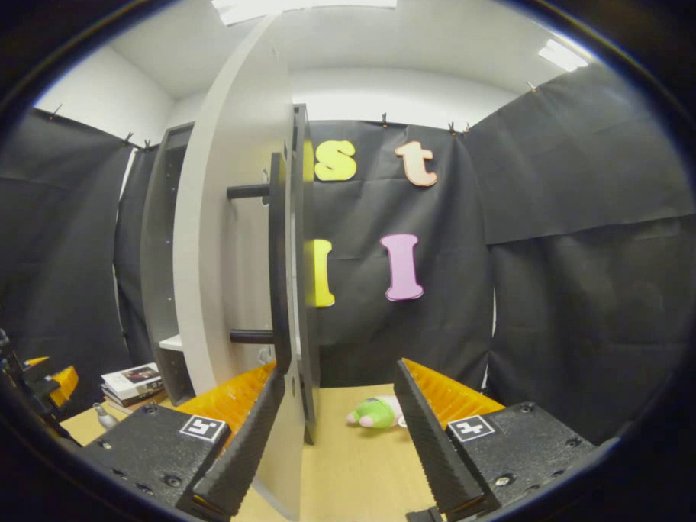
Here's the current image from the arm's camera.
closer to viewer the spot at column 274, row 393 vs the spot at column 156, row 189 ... the spot at column 274, row 393
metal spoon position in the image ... metal spoon not visible
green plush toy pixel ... column 375, row 411
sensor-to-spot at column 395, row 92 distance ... 99.4 cm
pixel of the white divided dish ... not in frame
